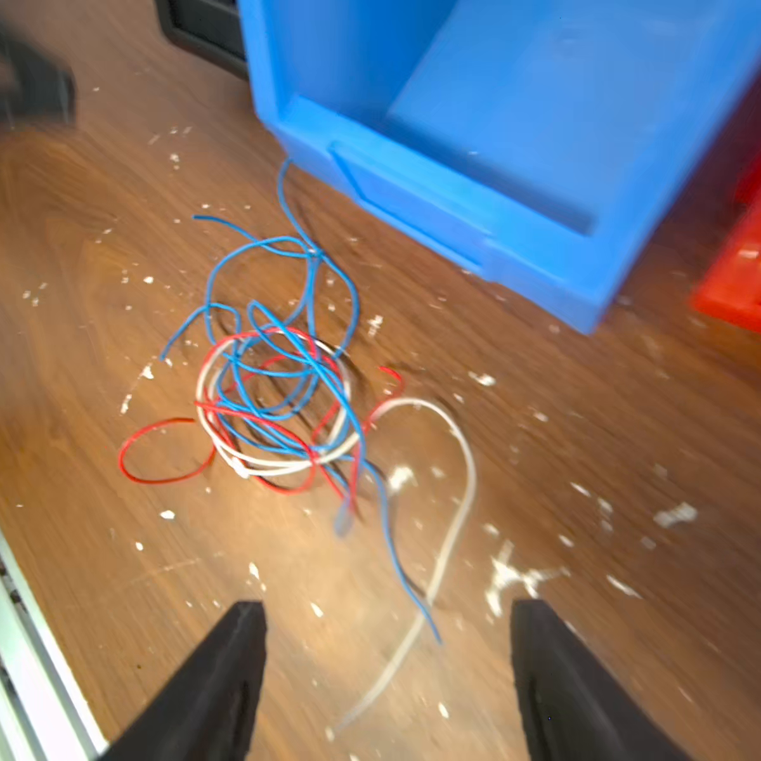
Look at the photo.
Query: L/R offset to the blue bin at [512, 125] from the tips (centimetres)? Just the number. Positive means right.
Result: 6.7
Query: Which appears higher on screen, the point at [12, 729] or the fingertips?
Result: the fingertips
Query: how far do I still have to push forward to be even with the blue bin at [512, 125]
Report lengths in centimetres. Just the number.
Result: 17.5
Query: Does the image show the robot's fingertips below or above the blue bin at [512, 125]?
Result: below
